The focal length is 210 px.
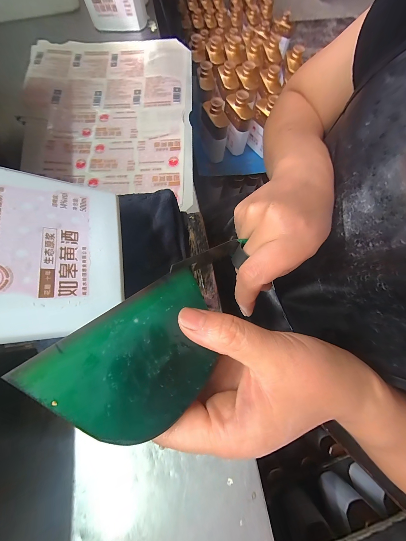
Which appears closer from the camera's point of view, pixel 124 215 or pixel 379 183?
pixel 379 183

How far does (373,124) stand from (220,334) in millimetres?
199

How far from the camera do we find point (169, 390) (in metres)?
0.100

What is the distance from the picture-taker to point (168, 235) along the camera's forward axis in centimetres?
20.7

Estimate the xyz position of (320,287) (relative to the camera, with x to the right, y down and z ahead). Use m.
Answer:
(0.094, 0.014, 0.170)

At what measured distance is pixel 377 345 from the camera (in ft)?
0.512

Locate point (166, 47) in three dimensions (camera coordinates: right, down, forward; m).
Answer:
(-0.073, -0.443, 0.418)

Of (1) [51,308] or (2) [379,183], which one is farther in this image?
(2) [379,183]

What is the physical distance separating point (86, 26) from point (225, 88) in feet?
1.321

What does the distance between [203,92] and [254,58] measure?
22.4cm

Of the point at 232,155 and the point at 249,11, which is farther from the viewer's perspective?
the point at 249,11

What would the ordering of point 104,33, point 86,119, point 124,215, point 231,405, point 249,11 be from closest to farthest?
1. point 231,405
2. point 124,215
3. point 86,119
4. point 104,33
5. point 249,11

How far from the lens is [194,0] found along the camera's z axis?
1182 millimetres

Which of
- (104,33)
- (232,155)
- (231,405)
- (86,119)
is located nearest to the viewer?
(231,405)

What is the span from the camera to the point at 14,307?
0.372ft

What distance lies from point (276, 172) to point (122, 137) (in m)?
0.307

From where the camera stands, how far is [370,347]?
6.33 inches

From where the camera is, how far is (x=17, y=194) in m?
0.131

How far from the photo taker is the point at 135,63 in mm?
417

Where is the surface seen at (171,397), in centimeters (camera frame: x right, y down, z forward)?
(-1.5, 5.9, 9.9)

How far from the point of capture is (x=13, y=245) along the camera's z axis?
0.399ft

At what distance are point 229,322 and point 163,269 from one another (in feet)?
0.378

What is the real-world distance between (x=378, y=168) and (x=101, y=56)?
0.558 meters
